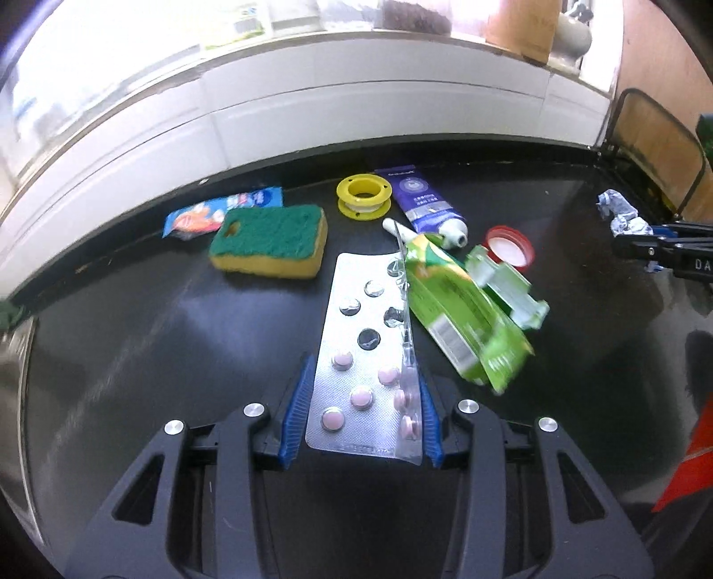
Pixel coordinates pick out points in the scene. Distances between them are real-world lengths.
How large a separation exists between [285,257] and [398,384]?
0.135 m

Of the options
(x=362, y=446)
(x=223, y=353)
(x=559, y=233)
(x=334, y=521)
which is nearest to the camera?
(x=362, y=446)

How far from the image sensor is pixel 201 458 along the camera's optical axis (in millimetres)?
60

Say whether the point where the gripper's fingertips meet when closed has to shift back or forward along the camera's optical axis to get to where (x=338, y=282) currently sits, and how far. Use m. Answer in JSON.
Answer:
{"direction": "forward", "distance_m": 0.023}

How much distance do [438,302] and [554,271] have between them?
0.156 m

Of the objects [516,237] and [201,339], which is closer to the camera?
[201,339]

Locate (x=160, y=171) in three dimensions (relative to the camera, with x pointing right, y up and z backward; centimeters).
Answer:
(-22.3, 13.3, -23.1)

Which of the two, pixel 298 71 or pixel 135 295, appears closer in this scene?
pixel 298 71

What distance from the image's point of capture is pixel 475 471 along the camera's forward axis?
51 millimetres

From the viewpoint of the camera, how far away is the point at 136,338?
7.73 inches

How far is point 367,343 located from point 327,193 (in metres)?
0.211

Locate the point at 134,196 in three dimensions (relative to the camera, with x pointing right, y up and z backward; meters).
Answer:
(-0.270, 0.112, -0.236)

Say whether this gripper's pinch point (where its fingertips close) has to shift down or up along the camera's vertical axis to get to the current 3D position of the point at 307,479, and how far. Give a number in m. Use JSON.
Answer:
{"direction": "down", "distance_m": 0.088}

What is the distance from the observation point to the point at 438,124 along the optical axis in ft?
0.943

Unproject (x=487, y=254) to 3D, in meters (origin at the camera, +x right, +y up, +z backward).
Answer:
(0.107, 0.029, -0.208)

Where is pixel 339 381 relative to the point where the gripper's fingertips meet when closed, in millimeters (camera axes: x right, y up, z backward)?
(-8, -7, 11)

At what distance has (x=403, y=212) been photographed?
270mm

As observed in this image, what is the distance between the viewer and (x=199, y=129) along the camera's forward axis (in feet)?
0.701

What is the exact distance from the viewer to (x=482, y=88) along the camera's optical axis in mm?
248

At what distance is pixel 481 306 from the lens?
16.3cm

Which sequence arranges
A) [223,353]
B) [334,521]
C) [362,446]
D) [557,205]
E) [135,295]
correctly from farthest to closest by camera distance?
1. [557,205]
2. [135,295]
3. [223,353]
4. [334,521]
5. [362,446]

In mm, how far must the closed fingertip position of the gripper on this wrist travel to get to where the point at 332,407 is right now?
27

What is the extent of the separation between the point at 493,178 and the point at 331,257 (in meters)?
0.246

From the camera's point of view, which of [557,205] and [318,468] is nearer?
[318,468]

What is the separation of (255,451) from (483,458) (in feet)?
0.199

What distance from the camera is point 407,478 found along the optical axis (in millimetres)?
143

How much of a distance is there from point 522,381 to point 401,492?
0.392ft
